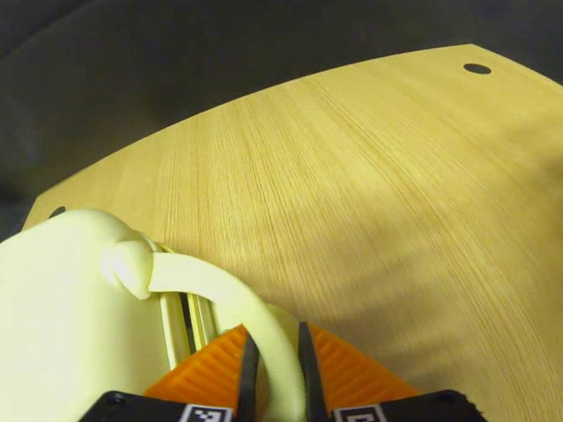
> Find the distance between point <387, 20> and the camera. [mm] Format: JSON
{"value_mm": 418}
> Can you tell if point <192, 29> is closer to the camera than point <232, 334>? Format: JSON
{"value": false}
> Find the distance between point <500, 72> and the camera. [mm] Format: JSON
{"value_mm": 388}
> Guess how far point <54, 159> is from the lens. [mm] Format: JSON
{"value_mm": 482}
